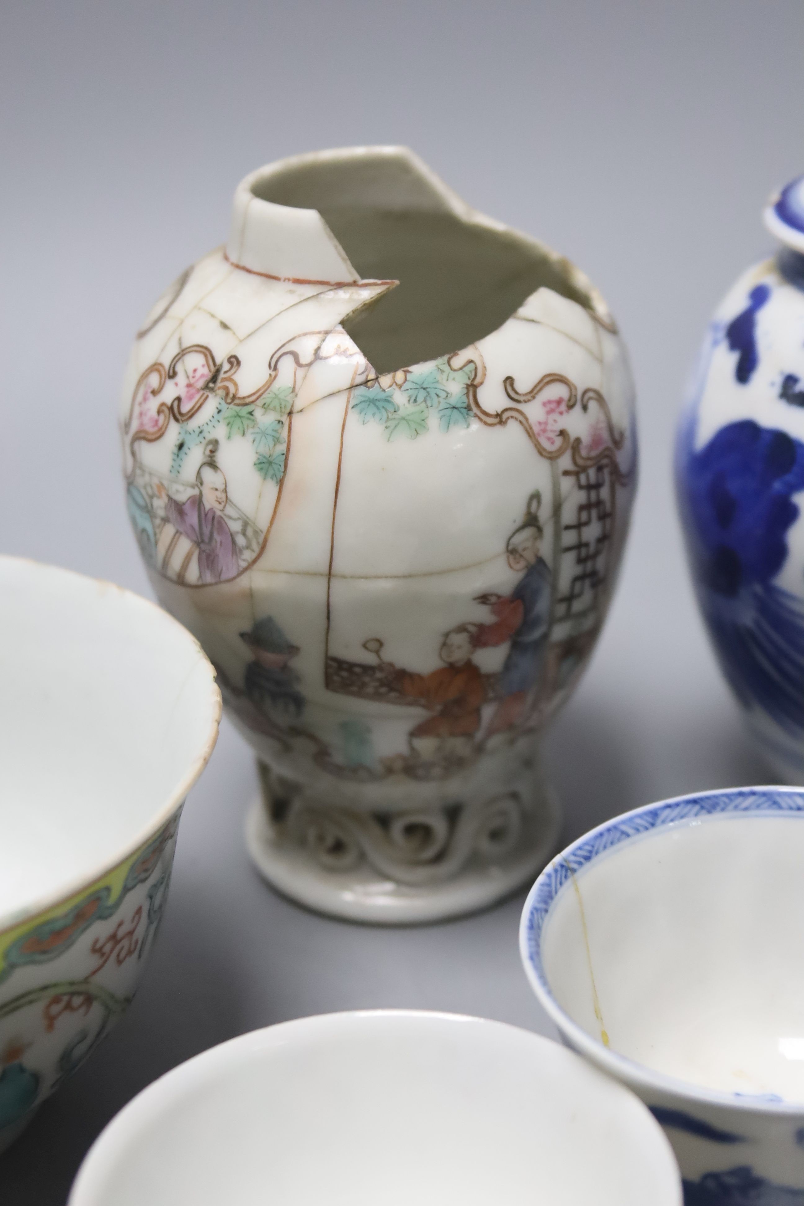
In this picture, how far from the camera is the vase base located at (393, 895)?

392 mm

